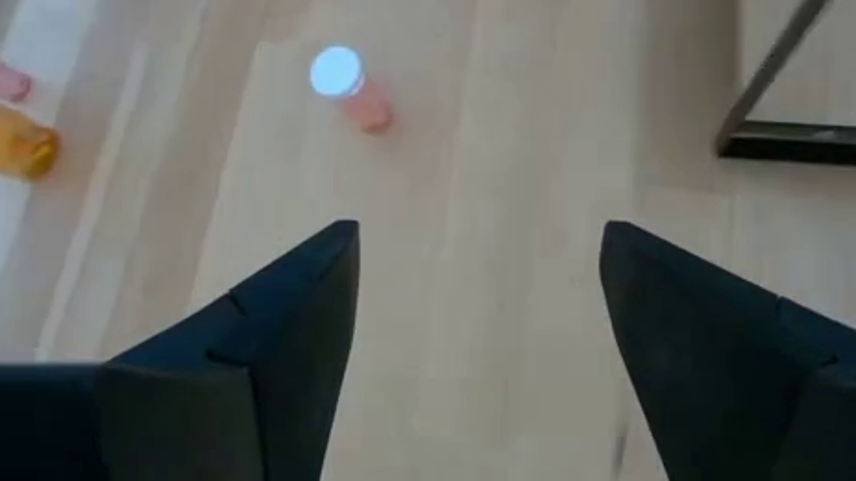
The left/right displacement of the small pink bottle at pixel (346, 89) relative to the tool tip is 4.9 centimeters to the left.
